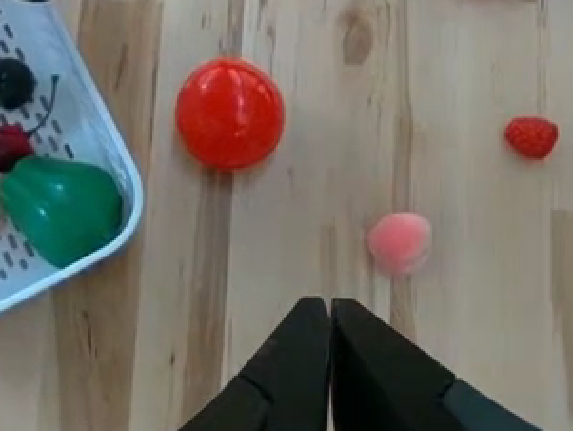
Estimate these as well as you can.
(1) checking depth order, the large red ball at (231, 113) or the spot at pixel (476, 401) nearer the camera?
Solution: spot at pixel (476, 401)
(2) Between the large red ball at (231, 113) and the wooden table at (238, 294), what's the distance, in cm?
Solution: 9.3
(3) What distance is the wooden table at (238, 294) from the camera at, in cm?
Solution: 32.1
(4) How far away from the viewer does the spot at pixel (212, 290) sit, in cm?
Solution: 32.0
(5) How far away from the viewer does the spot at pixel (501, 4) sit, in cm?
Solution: 37.1
